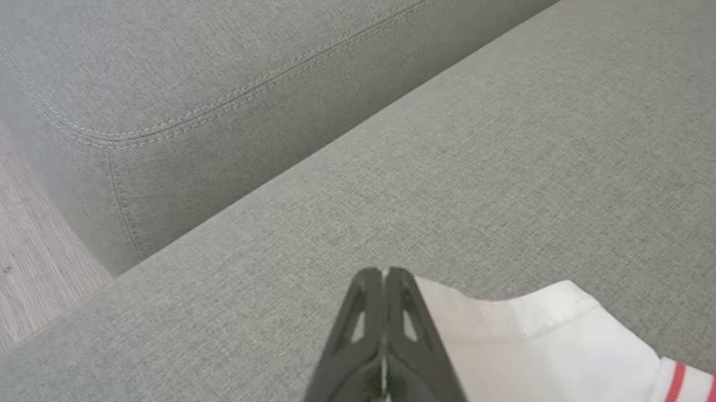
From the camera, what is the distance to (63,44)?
0.357 m

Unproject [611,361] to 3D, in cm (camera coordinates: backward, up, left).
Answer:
(-16.6, -6.2, -9.8)

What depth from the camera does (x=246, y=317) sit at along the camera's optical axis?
0.654 ft

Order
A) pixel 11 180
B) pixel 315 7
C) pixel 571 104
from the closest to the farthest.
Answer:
pixel 571 104 < pixel 315 7 < pixel 11 180

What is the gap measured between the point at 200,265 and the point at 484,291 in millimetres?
138

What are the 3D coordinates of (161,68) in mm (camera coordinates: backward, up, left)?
(-340, 93, 139)

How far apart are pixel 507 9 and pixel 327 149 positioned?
0.294 metres

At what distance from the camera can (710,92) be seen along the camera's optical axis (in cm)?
27.0

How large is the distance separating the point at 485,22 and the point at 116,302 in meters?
0.401

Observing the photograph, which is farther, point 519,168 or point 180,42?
point 180,42

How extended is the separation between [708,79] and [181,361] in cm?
33.9

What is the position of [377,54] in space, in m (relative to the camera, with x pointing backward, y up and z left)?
(-0.393, 0.121, -0.017)

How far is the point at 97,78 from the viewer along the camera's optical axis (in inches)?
13.32

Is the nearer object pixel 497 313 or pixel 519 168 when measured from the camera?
pixel 497 313

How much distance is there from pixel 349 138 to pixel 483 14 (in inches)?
9.80

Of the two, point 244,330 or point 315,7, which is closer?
point 244,330

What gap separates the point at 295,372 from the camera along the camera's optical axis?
0.179m

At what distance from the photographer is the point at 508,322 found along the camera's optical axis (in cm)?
18.1

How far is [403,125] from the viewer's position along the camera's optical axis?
28.4 centimetres

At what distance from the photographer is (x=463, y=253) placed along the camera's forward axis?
0.682 feet

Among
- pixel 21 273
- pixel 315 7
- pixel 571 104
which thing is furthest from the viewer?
pixel 21 273

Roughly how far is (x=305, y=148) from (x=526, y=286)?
9.15 inches

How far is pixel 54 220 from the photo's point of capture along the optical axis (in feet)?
2.239
